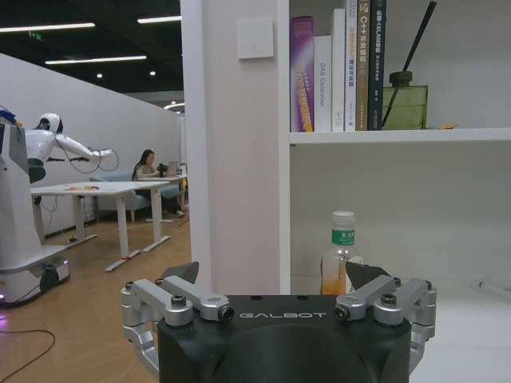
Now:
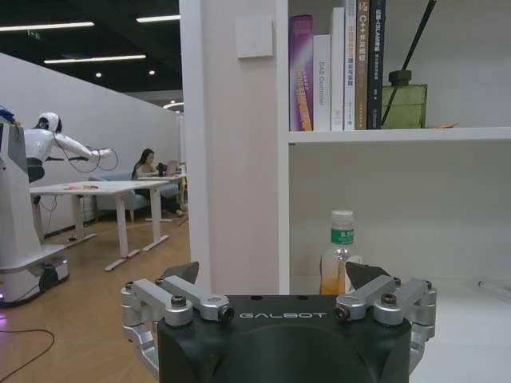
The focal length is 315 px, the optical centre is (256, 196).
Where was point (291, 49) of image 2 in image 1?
[292, 50]
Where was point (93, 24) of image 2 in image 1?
[93, 25]
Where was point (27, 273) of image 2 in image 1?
[28, 273]
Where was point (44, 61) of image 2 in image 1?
[45, 62]
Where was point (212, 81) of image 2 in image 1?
[213, 82]
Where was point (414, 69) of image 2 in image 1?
[415, 70]
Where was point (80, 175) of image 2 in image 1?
[81, 176]
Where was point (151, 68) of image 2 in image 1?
[151, 68]
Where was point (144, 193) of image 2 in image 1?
[144, 194]
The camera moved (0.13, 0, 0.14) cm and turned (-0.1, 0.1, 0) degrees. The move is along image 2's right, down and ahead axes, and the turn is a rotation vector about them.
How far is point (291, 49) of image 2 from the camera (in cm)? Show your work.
In image 1: (292, 50)
Lens distortion: small
Corrected for the turn = (292, 50) rotated by (0.1, -0.1, 0) degrees = (291, 49)
Disparity in x = 291 − 291 = 0 px, too small to triangulate
Estimated depth ≈ 55.6 cm
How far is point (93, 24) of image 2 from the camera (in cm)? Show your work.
In image 1: (93, 25)
Lens distortion: small
Corrected for the turn = (93, 25) rotated by (0.1, -0.1, 0) degrees = (92, 24)
Disparity in x = 92 − 93 = -1 px, too small to triangulate
Estimated depth ≈ 589.9 cm
